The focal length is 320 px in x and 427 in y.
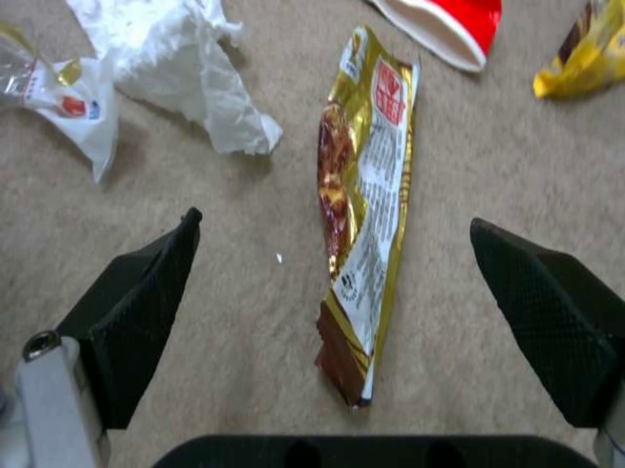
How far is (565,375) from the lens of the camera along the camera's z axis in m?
0.080

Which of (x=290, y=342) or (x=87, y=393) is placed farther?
(x=290, y=342)

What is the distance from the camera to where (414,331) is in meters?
0.186

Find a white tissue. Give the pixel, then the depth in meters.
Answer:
[189, 65], 0.179 meters

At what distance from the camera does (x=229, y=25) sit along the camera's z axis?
0.235 meters

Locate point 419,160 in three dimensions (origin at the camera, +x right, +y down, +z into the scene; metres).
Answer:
(0.079, -0.041, 0.234)

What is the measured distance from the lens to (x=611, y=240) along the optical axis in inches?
9.03

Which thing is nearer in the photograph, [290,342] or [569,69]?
[290,342]

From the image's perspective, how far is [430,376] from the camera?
6.98 inches

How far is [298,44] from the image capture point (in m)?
0.268

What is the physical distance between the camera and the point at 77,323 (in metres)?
0.073

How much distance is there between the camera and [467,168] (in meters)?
0.237

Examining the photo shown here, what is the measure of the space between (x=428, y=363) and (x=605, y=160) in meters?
0.219

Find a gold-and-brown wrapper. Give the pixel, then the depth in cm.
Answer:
(364, 215), 19.3 cm

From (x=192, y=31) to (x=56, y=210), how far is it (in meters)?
0.116

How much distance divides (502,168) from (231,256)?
207 mm

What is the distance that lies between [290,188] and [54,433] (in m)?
0.167

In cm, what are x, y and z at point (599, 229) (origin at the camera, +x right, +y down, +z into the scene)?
(21.3, -0.2, 23.1)

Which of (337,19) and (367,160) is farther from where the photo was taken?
(337,19)
